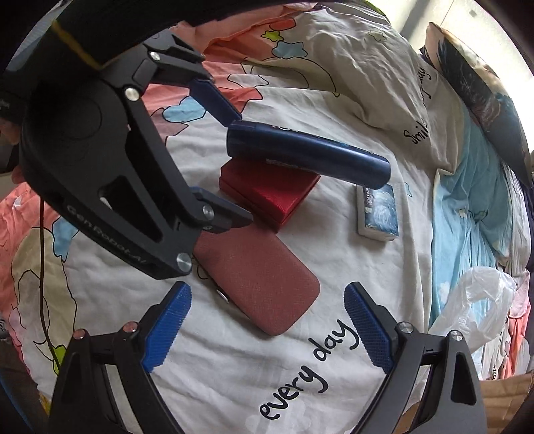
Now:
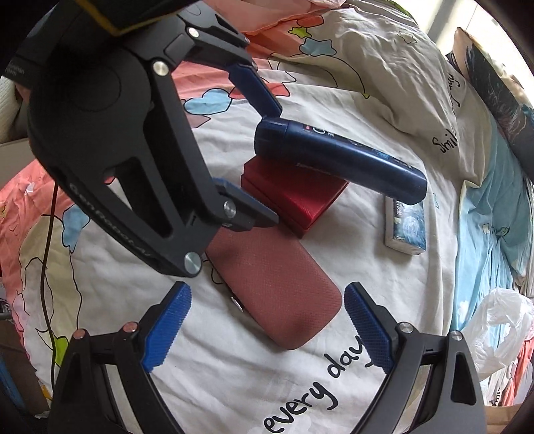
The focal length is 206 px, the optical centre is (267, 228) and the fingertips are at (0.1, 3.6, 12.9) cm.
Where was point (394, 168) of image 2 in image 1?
[357, 155]
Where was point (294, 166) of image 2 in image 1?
[266, 164]
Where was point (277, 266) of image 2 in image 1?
[257, 259]
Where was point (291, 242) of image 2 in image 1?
[268, 237]
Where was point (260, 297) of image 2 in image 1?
[243, 288]
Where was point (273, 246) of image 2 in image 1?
[251, 241]
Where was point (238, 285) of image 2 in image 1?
[222, 279]
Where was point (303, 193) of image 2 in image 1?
[276, 190]
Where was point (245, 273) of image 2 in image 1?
[227, 267]
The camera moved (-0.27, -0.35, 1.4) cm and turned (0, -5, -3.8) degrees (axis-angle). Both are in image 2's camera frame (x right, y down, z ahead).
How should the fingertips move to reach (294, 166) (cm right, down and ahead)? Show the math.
Match in image 1: (266, 164)
Lens distortion: small
With the camera's turn undone = (266, 164) rotated by (0, 5, 3.8) degrees = (288, 164)
Shift in x = 288 − 294 = -6 px, too small to triangulate
Depth by eye ≈ 14.9 cm
Right of the camera = (x − centre x) × depth ÷ focal length = (294 − 267) × 14.9 ÷ 206 = 2.0 cm
Down from the camera = (y − centre y) × depth ÷ focal length = (166 − 228) × 14.9 ÷ 206 = -4.5 cm
Offset = (right, down, depth) − fingertips = (2.0, -4.5, 14.9) − (0.1, 3.6, 12.9) = (1.9, -8.1, 2.0) cm
Is that point where the fingertips would close? no
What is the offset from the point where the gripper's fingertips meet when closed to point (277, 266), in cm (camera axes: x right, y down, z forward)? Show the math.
Match in image 1: (257, 259)
Lens distortion: small
With the camera's turn undone = (257, 259) rotated by (0, 5, 3.8) degrees = (273, 259)
Shift in y = 259 − 266 = -7 px, too small to triangulate
Depth by eye ≈ 14.3 cm
Right of the camera = (x − centre x) × depth ÷ focal length = (277 − 267) × 14.3 ÷ 206 = 0.7 cm
Down from the camera = (y − centre y) × depth ÷ focal length = (266 − 228) × 14.3 ÷ 206 = 2.6 cm
Offset = (right, down, depth) − fingertips = (0.7, 2.6, 14.3) − (0.1, 3.6, 12.9) = (0.6, -1.0, 1.4) cm
Is that point where the fingertips would close? no
